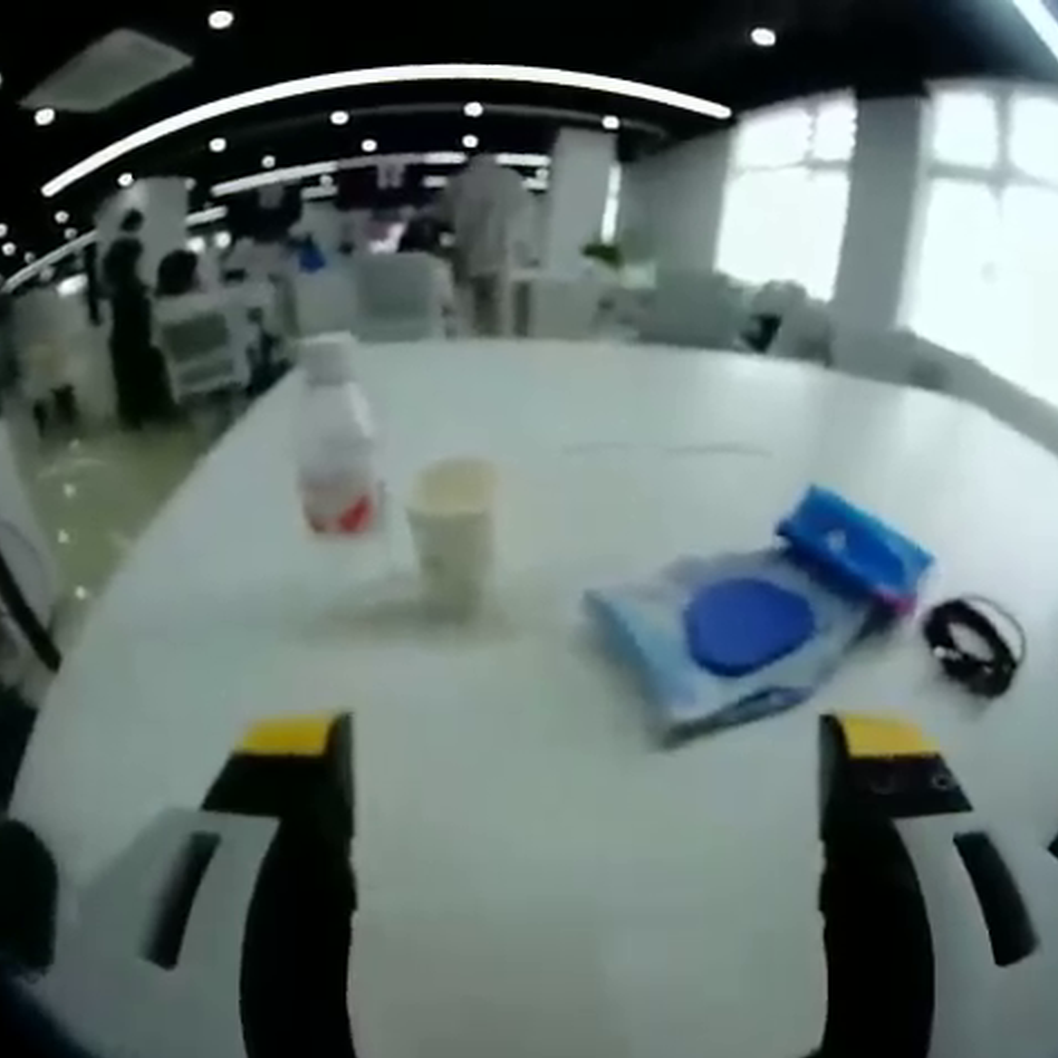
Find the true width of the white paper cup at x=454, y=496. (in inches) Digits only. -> 1.9
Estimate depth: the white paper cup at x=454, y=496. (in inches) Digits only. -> 11.1
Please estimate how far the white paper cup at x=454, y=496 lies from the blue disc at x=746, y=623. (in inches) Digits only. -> 8.2
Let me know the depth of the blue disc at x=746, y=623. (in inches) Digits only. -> 11.9
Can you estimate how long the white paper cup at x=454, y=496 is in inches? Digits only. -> 4.0
